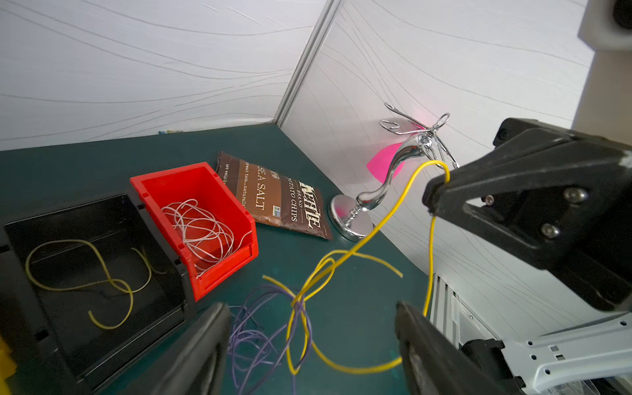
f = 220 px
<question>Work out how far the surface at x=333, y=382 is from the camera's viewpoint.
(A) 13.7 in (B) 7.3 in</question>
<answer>(A)</answer>
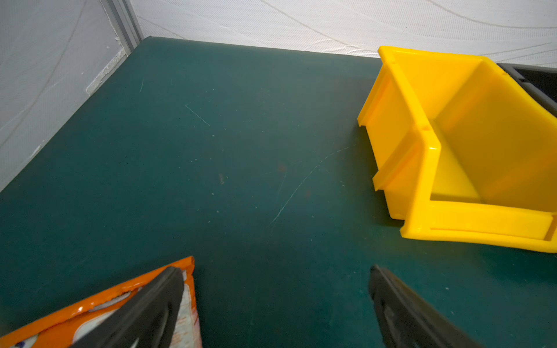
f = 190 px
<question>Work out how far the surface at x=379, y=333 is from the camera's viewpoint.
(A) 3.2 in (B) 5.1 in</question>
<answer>(B)</answer>
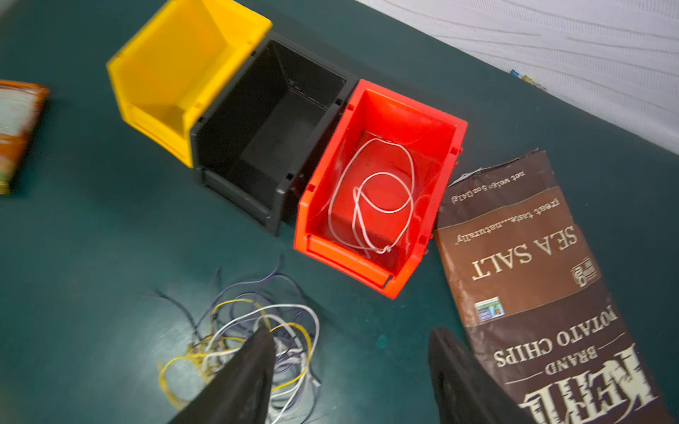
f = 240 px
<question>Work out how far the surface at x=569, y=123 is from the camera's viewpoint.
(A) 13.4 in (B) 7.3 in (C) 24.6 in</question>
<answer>(A)</answer>
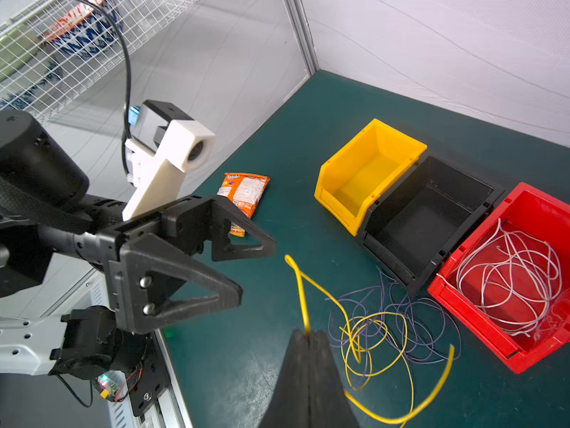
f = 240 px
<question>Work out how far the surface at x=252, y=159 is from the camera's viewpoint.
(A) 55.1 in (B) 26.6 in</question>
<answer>(B)</answer>
